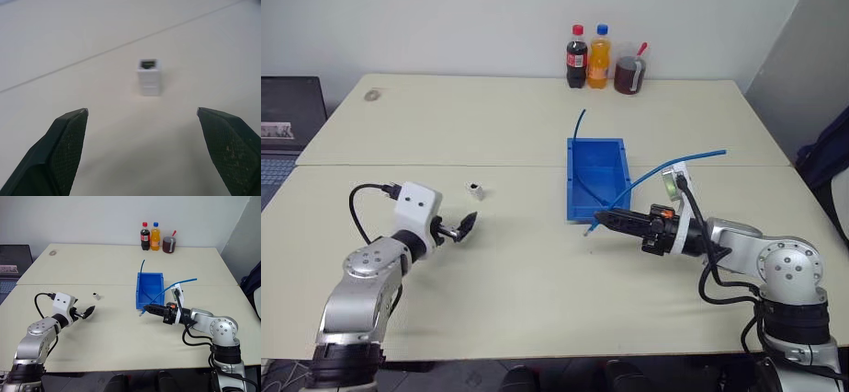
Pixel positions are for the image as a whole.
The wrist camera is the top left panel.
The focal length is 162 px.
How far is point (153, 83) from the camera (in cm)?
15.3
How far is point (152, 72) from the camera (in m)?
0.143
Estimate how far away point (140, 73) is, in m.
0.145
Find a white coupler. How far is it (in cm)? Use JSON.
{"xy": [149, 76], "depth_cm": 14.6}
